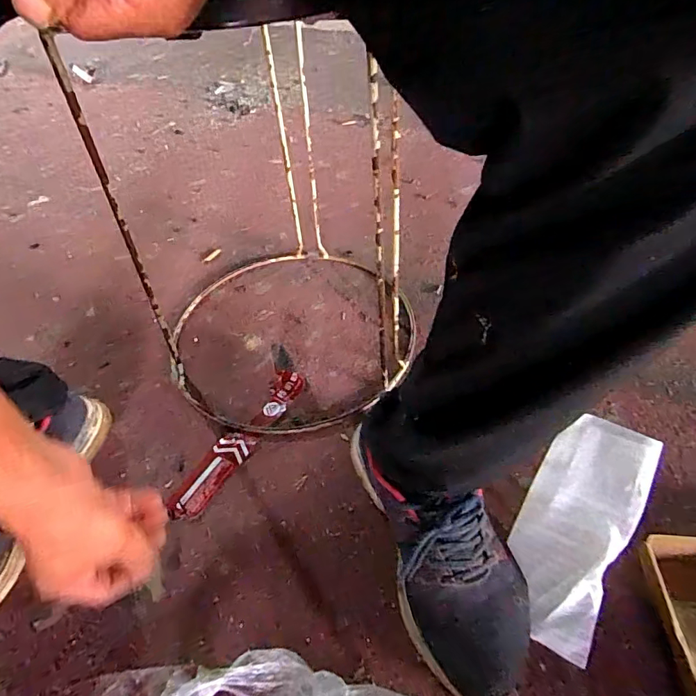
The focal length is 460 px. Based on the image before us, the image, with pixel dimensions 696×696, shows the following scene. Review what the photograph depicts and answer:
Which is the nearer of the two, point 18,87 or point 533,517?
point 533,517

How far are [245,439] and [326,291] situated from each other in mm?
288

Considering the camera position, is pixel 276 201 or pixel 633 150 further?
pixel 276 201

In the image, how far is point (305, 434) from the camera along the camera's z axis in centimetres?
57.5

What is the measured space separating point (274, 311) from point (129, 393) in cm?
23.8

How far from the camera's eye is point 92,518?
1.052 ft

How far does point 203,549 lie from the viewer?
0.49 meters

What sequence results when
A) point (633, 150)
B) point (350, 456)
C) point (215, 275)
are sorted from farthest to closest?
point (215, 275) > point (350, 456) > point (633, 150)

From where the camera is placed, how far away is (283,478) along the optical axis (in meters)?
0.54

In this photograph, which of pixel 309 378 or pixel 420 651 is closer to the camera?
pixel 420 651

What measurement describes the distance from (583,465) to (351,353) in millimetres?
337

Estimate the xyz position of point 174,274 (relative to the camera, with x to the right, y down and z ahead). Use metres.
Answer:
(-0.303, -0.129, 0.805)

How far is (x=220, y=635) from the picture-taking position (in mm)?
429

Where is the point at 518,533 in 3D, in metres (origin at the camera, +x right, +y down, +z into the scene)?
(0.165, 0.180, 0.449)

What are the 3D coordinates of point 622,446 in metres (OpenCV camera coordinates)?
(0.246, 0.089, 0.416)

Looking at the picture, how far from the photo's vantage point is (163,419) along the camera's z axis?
602 mm

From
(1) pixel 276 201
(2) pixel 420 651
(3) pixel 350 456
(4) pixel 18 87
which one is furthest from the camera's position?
(4) pixel 18 87

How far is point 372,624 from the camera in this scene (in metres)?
0.44

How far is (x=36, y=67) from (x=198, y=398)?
1.32 meters

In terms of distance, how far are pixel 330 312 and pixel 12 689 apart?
54.6 cm

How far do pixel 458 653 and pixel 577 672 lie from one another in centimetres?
11.3

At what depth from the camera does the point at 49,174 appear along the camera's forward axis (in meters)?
1.05

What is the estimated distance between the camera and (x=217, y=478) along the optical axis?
0.54 metres
